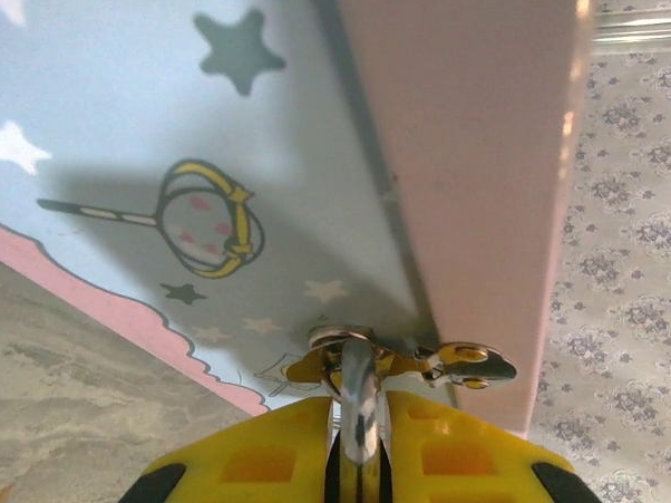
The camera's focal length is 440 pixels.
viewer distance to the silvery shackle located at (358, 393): 0.069 m
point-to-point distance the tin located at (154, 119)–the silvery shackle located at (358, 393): 0.048 m
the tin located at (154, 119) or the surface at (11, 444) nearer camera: the tin located at (154, 119)
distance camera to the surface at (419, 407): 0.081 m
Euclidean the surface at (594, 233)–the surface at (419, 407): 0.648 m
